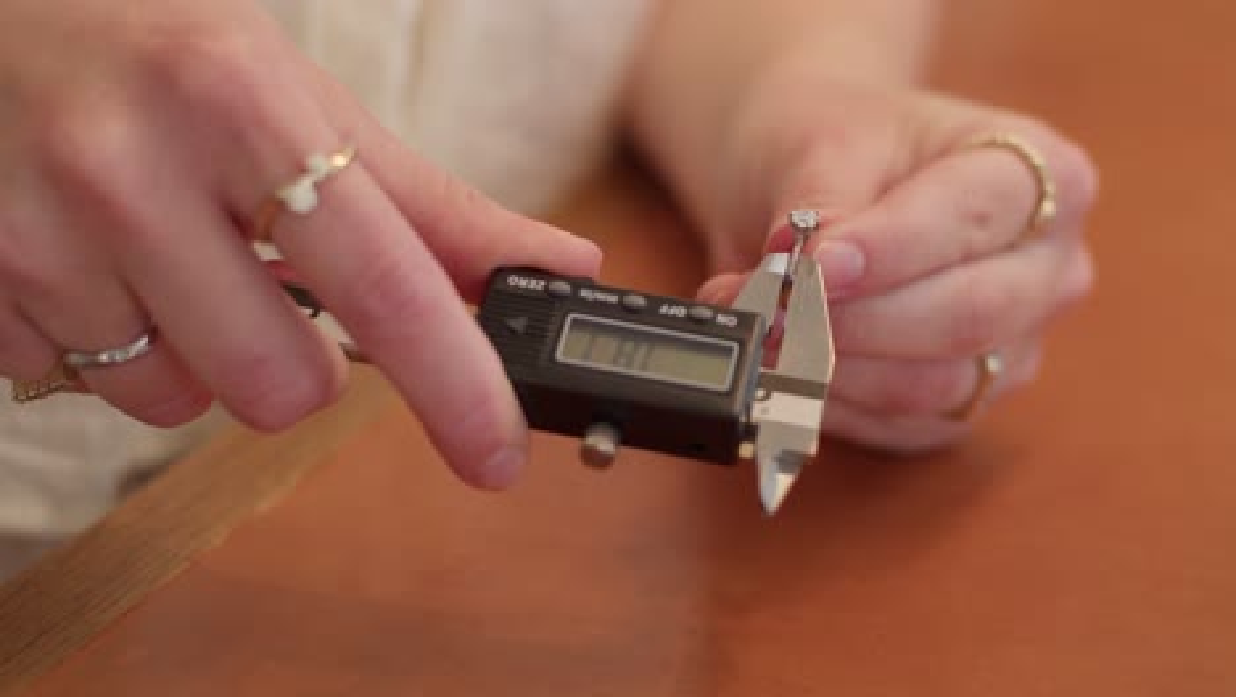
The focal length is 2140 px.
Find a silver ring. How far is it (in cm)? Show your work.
Location: (109, 355)
Edges: (64, 363), (151, 344)
Span in pixels = √((151 − 64)² + (363 − 344)²) = 89 px
Actual span ≈ 1.6 cm
Distance = focal length × actual span ÷ span in pixels = 2140 × 1.6 ÷ 89 = 38.5 cm
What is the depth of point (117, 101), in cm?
36.9
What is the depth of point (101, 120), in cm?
36.8
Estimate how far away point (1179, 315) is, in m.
0.549
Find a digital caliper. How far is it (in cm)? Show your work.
Location: (669, 365)
Edges: (289, 291), (827, 381)
Span in pixels = √((827 − 289)² + (381 − 291)²) = 545 px
Actual span ≈ 10.3 cm
Distance = focal length × actual span ÷ span in pixels = 2140 × 10.3 ÷ 545 = 40.4 cm
